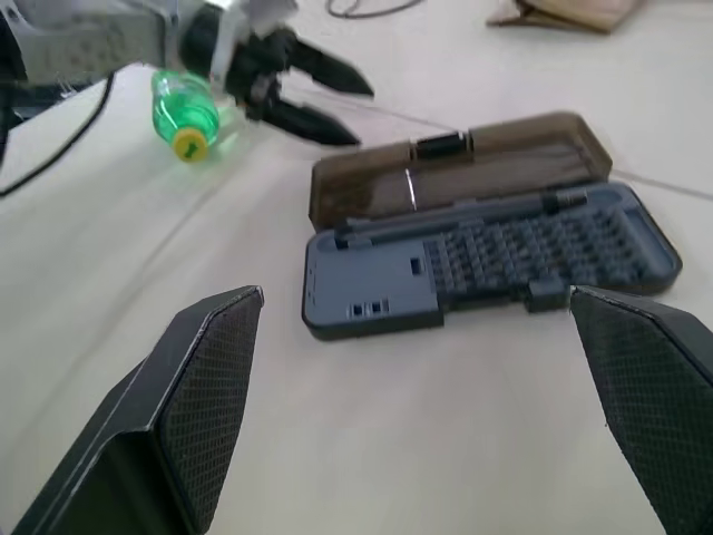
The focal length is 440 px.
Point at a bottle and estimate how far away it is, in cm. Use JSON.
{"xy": [186, 112], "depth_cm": 42.3}
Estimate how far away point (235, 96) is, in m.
0.330
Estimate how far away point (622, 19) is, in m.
0.442
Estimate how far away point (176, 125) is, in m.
0.411
